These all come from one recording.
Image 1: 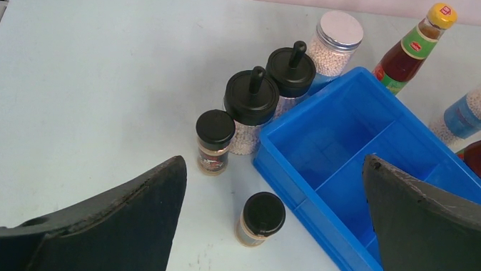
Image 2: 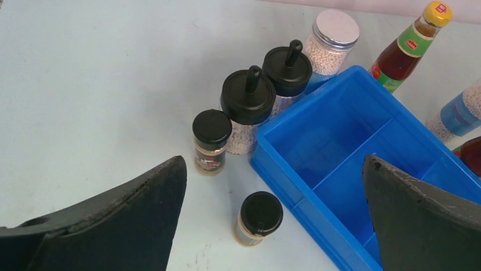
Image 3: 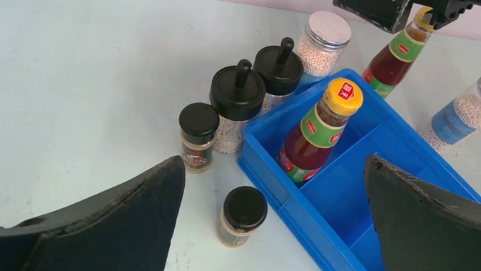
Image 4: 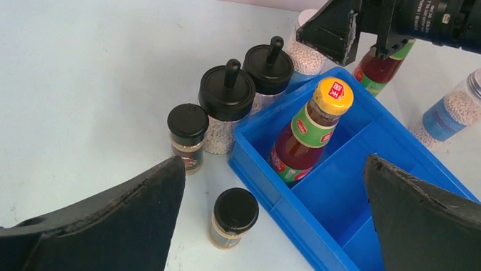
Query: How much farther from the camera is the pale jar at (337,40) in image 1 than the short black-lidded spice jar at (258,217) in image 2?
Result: 2.9 inches
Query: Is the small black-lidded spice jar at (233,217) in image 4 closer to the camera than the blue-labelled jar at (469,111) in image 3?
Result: yes
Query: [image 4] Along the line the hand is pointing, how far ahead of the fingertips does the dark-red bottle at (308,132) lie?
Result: 3.8 inches
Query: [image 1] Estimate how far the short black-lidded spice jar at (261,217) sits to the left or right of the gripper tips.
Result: 0.5 inches left
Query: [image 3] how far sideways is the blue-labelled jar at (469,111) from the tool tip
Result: 10.7 inches right
